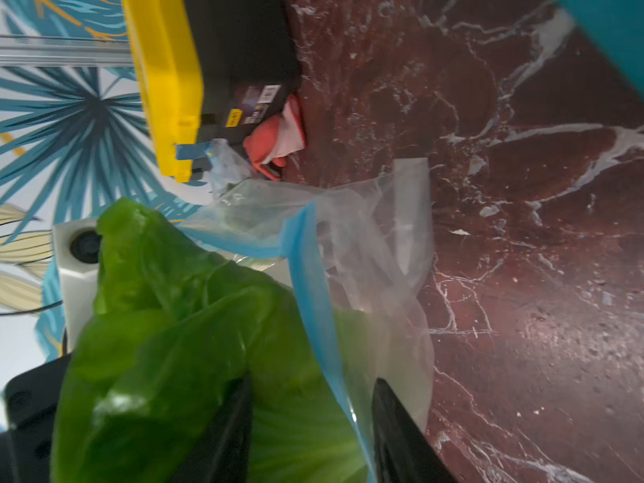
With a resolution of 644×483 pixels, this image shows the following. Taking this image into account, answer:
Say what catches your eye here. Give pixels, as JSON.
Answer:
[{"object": "bag", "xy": [368, 234]}, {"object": "cabbage", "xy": [179, 335]}]

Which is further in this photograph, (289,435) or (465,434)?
(465,434)

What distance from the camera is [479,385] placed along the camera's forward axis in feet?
0.797

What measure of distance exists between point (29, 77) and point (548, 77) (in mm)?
784

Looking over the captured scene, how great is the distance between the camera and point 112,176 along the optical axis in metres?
0.546

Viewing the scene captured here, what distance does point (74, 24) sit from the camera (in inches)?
18.35

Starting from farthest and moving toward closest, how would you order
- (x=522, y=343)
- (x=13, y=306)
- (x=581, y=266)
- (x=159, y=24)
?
(x=13, y=306) > (x=159, y=24) > (x=522, y=343) > (x=581, y=266)

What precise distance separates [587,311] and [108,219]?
250mm

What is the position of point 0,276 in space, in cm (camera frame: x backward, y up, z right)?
(-45.7, -5.9, -57.9)

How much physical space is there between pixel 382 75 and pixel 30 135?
652mm

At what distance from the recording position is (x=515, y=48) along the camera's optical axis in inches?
6.47

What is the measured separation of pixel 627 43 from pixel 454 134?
8.8 centimetres

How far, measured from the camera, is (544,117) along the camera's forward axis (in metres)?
0.162

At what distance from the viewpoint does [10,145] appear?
46.7 cm

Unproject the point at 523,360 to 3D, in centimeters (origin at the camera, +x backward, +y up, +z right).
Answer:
(-20.6, -8.1, 14.6)

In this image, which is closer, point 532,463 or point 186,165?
point 532,463

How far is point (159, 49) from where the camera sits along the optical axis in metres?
0.261

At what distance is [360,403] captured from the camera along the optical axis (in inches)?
3.83
